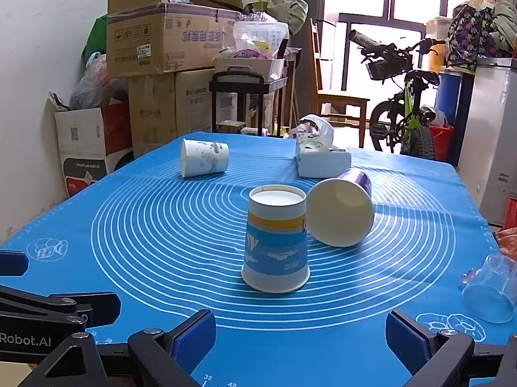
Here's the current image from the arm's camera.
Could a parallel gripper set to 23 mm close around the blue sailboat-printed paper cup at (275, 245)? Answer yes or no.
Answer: no
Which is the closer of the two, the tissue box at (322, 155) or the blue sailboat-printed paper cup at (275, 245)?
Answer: blue sailboat-printed paper cup
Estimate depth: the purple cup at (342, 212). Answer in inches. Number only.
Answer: 14.2
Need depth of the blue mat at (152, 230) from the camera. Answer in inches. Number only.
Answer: 15.2
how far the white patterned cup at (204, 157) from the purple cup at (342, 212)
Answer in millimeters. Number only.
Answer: 282
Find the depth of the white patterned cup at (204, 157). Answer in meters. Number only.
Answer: 0.518
